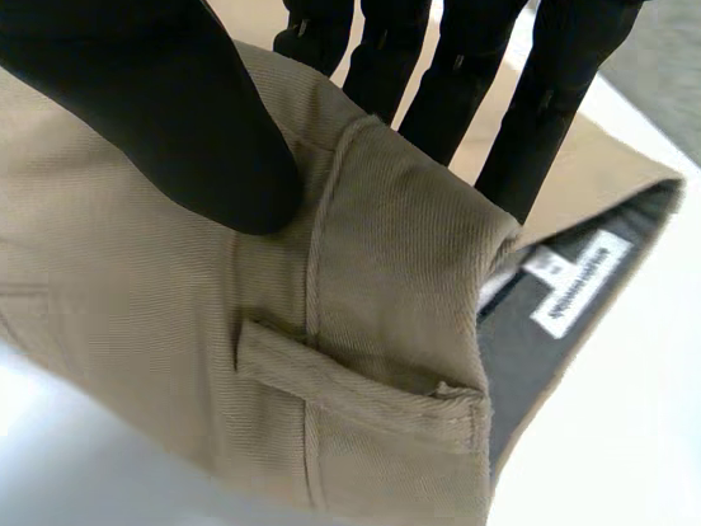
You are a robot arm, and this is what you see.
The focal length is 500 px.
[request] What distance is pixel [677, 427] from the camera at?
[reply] 28.1cm
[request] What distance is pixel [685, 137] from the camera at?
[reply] 59.0cm
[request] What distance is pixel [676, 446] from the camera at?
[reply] 27.2cm
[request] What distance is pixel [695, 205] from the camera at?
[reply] 49.1cm
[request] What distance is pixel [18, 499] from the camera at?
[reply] 14.0cm
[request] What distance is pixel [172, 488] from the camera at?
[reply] 15.4cm
